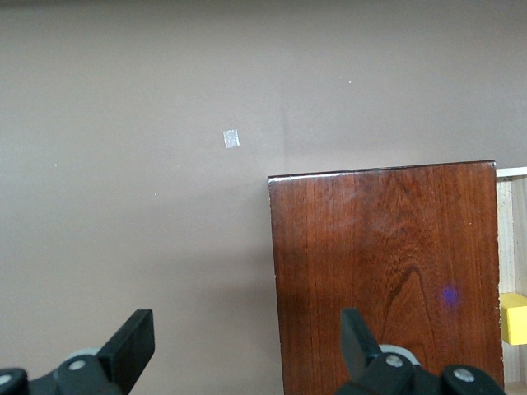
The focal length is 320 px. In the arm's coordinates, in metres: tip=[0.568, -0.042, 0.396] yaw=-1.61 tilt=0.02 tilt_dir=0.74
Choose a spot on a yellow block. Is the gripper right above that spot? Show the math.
Yellow block: pixel (513, 304)
Spot straight below the gripper: (263, 218)
Error right in the picture: about 0.331 m
Error up in the picture: about -0.098 m
Picture right, in the arm's axes = (cos(yaw), sin(yaw)) = (cos(-1.61), sin(-1.61)) = (-0.039, -0.999)
Picture up, in the arm's axes = (-sin(yaw), cos(yaw)) = (0.999, -0.039)
Move = error right * picture right + error up * picture up = 0.331 * (-0.039, -0.999) + (-0.098) * (0.999, -0.039) = (-0.111, -0.327) m
Target = tip + move = (0.568, -0.042) + (-0.111, -0.327) = (0.457, -0.369) m
Distance to move = sqrt((-0.111)^2 + (-0.327)^2) = 0.345 m
Lined up (within 0.02 m)? 0.345 >= 0.02, so no
